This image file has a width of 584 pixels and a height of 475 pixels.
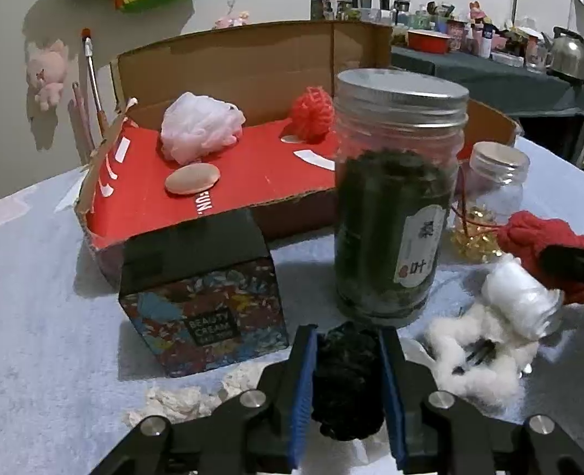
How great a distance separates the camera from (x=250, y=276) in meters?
0.14

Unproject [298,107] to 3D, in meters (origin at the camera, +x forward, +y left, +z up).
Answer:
(0.375, -0.004, 0.152)

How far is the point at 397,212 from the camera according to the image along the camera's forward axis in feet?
0.44

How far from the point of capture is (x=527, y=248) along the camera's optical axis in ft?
0.51

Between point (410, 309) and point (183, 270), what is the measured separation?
0.12 metres

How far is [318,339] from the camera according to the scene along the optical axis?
0.12 metres

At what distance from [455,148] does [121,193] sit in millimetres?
258

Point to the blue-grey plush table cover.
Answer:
(17, 337)

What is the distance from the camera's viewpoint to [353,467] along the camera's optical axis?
118mm

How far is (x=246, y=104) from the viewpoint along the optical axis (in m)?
0.42

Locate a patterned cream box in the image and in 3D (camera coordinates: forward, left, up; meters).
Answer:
(203, 287), at (0.133, 0.037, -0.020)

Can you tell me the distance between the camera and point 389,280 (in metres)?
0.16

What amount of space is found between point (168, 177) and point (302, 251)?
17.0 cm

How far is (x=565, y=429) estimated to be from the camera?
0.346 ft

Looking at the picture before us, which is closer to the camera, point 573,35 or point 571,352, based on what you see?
point 571,352

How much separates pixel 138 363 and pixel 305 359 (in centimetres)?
11.8

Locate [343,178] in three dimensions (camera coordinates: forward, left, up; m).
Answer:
(0.148, -0.023, 0.026)

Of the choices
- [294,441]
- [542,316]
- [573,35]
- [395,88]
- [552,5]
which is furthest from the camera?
[552,5]

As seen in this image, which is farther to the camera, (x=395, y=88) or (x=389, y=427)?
(x=395, y=88)
